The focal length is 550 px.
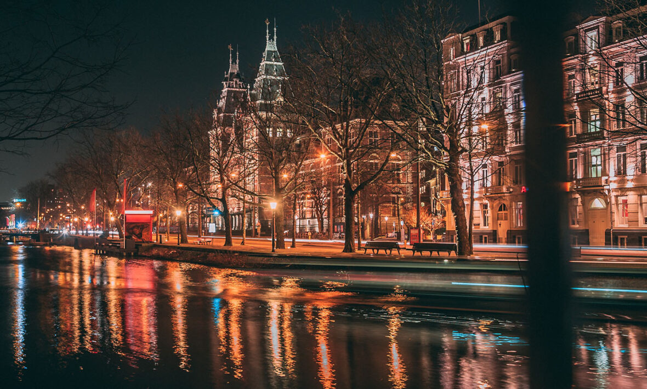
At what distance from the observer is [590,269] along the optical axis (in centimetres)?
1475

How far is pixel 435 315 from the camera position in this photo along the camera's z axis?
39.7 feet

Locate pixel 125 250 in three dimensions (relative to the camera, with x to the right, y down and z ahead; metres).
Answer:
(-13.91, 3.96, 38.56)

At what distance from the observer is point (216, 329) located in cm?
1021

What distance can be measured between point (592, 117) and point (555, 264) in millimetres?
49925

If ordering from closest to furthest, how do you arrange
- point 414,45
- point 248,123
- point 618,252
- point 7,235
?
1. point 414,45
2. point 618,252
3. point 248,123
4. point 7,235

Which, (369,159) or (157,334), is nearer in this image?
(157,334)

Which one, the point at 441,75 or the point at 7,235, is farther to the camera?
the point at 7,235

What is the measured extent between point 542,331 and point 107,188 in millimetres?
74683

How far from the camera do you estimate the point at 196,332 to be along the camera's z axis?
32.6 feet

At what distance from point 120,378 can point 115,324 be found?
175 inches

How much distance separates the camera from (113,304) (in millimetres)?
13945

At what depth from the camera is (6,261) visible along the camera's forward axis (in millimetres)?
32125

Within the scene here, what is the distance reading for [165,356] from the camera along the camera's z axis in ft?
26.4

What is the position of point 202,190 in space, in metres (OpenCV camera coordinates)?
(-10.06, -0.34, 45.59)

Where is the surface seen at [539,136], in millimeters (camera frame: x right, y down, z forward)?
(1029, -275, 2607)

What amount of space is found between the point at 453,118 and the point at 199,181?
2536 centimetres

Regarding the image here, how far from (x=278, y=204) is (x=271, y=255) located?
7252 mm

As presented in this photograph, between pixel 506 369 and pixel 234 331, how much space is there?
4.89 meters

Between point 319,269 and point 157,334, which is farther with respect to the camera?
point 319,269

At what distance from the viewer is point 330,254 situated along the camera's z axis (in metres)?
31.5

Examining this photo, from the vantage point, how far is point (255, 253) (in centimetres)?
3216

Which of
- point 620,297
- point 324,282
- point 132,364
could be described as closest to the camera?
point 132,364
